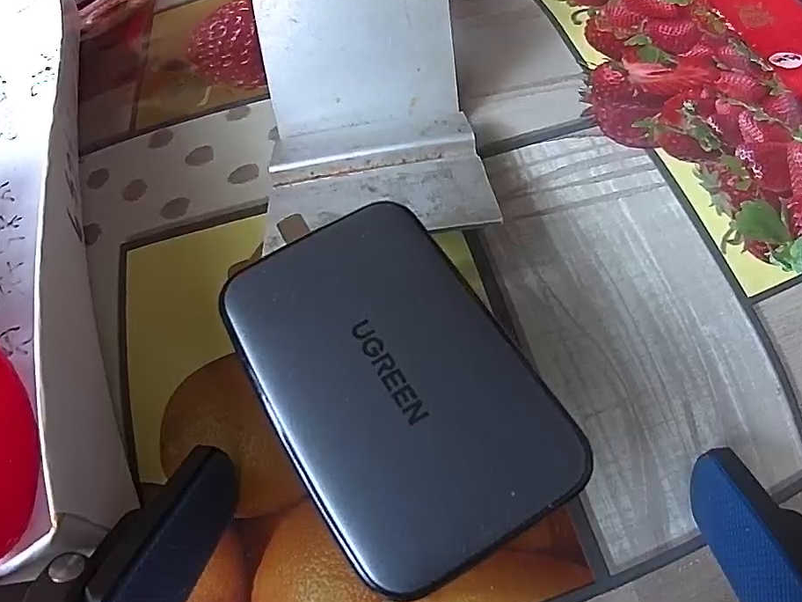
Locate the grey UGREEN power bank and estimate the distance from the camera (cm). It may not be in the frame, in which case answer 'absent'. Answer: (404, 394), 8.2 centimeters
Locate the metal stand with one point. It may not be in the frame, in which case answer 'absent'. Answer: (355, 51)
